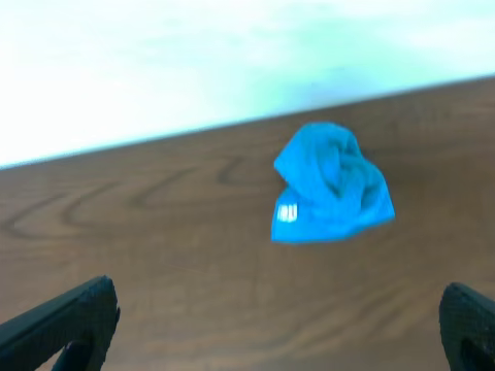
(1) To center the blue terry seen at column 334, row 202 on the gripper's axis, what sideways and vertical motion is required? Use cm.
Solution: The in-plane displacement from the gripper axis to the blue terry seen at column 334, row 202 amounts to 7.3 centimeters right and 12.8 centimeters down.
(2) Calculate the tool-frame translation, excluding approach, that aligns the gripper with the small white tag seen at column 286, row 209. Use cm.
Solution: The gripper should go 1.3 centimeters right and 15.7 centimeters down.
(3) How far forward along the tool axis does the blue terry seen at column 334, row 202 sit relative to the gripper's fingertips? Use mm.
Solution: About 308 millimeters.
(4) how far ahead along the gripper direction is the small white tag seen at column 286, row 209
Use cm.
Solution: 34.1 centimeters along the approach axis.
